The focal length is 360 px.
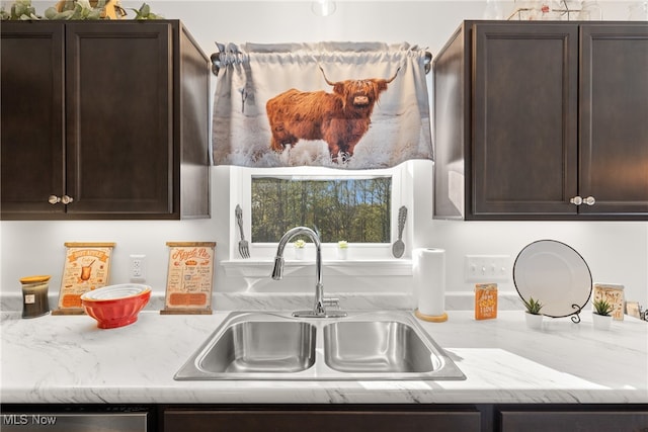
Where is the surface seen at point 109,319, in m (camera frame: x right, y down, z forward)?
(-0.84, 0.40, 1.40)

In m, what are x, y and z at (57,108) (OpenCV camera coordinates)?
(-0.99, -0.40, 1.32)

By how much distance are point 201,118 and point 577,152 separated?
1.52 meters

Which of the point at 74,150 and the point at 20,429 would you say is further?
the point at 74,150

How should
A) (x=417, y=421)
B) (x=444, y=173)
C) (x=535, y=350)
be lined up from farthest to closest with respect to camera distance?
(x=444, y=173), (x=535, y=350), (x=417, y=421)

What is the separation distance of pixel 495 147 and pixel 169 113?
1227 mm

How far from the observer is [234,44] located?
5.37ft

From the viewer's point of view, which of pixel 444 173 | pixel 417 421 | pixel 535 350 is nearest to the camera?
pixel 417 421

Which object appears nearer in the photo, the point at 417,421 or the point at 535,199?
the point at 417,421

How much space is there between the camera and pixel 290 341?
1520 millimetres

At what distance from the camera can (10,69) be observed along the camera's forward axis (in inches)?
52.0

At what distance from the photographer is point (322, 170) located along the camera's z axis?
180cm

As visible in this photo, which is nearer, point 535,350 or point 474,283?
point 535,350

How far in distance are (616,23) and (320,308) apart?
1.59m

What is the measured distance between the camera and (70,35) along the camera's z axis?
1.32 m

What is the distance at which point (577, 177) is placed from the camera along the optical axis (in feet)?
4.41

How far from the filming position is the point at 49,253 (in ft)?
5.54

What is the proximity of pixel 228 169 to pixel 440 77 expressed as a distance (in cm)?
107

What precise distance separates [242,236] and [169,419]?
0.92 m

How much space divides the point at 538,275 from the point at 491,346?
0.57m

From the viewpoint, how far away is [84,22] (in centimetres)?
132

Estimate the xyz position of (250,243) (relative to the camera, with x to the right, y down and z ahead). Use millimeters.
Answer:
(-373, 139, 1812)

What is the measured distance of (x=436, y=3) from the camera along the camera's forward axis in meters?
1.69
